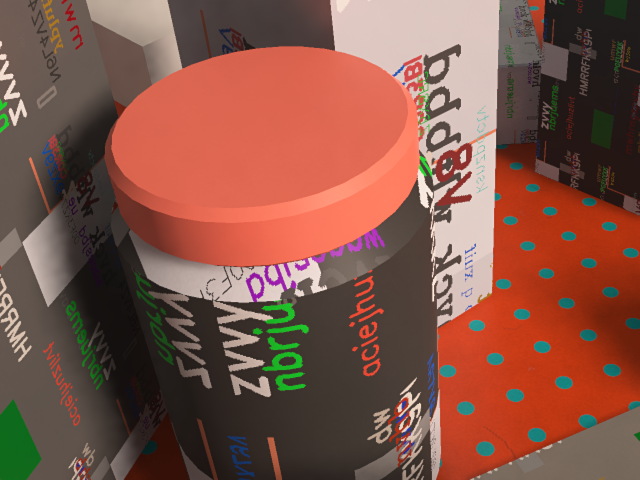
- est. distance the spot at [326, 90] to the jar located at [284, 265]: 4.5 centimetres
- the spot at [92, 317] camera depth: 24.8 centimetres
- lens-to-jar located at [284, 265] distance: 18.4 centimetres
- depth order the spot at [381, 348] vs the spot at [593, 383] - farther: The spot at [593, 383]
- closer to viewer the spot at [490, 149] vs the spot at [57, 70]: The spot at [57, 70]
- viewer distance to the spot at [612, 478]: 26.1 centimetres
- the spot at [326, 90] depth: 20.6 centimetres
